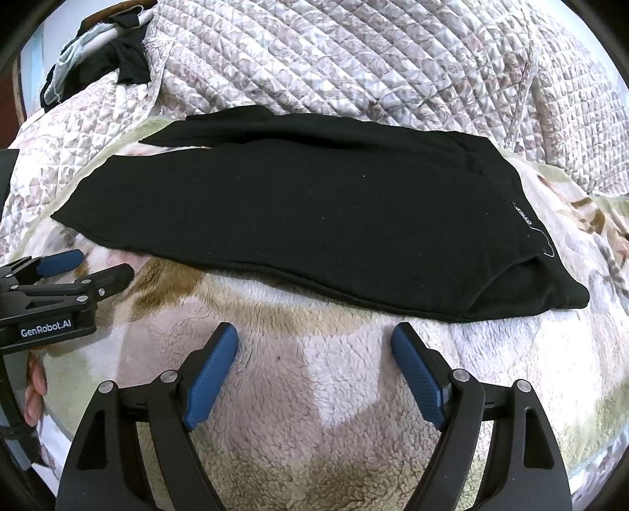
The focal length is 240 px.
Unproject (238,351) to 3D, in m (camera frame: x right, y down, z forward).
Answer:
(-0.036, 0.042, 0.107)

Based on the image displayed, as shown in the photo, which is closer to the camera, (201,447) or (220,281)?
(201,447)

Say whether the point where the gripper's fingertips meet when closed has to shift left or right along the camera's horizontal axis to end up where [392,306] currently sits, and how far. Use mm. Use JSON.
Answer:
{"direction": "right", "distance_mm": 39}

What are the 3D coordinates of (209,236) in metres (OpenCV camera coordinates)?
(-0.067, -0.017, 0.146)

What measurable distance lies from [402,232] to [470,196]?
0.338ft

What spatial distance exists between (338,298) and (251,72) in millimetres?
453

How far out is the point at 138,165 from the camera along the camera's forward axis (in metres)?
0.246

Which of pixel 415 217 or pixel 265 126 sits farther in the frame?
pixel 265 126

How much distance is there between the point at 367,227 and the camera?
0.492ft

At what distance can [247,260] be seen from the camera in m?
0.133

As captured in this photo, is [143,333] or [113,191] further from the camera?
[113,191]

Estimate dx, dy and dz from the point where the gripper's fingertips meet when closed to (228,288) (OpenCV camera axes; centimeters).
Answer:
(-4.9, -2.2, 0.2)

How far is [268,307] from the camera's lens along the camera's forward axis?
0.407 ft

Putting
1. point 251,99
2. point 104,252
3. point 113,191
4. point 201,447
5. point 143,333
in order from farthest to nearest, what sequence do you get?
point 251,99
point 113,191
point 104,252
point 143,333
point 201,447

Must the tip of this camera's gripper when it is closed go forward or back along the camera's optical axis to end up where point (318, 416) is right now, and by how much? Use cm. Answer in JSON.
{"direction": "back", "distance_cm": 4.2}

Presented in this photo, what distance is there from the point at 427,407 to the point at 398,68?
459 millimetres

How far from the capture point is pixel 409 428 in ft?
0.261

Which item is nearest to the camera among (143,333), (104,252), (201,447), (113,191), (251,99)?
(201,447)

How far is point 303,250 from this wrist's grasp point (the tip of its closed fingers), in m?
0.045

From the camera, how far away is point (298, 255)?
13.5 centimetres

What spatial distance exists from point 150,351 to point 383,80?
18.62 inches

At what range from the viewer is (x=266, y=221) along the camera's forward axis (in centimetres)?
15.3

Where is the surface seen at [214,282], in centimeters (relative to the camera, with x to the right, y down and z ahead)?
(-5.8, 1.1, 13.4)

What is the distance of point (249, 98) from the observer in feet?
1.220

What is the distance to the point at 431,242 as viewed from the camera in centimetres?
14.2

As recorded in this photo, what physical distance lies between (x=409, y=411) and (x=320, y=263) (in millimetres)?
88

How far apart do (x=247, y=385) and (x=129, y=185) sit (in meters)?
0.264
